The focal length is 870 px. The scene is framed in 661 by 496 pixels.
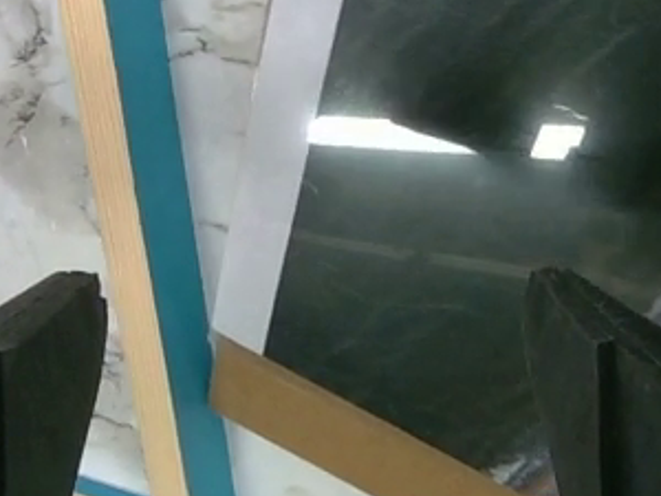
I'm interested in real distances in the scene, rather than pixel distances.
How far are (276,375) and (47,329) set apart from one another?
120 mm

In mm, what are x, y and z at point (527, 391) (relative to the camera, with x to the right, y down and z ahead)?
(45, 33, 201)

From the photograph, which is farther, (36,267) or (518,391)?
(36,267)

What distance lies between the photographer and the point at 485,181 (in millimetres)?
185

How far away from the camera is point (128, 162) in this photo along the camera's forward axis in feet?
0.699

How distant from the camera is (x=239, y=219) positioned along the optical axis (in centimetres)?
22.6

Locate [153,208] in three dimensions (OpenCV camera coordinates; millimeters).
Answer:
(-45, -10, 222)

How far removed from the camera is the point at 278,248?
0.223 meters

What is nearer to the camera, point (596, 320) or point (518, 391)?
point (596, 320)

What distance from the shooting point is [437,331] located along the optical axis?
0.678ft

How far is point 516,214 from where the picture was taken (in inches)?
7.27

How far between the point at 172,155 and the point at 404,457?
0.323 ft

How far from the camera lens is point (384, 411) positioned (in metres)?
0.225

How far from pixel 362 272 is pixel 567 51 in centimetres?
7.4

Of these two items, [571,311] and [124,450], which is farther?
[124,450]

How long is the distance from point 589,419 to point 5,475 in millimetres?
76

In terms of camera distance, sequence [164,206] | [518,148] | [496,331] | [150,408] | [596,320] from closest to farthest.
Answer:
[596,320]
[518,148]
[496,331]
[164,206]
[150,408]

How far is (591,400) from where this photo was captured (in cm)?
11.6

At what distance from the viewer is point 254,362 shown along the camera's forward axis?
24.0 cm

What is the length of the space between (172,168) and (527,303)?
0.098 meters

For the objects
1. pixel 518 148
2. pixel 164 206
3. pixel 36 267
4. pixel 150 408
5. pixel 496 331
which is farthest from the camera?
pixel 36 267

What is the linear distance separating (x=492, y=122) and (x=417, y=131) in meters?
0.017

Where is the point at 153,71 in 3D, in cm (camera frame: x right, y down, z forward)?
(-4.4, -4.4, 21.5)
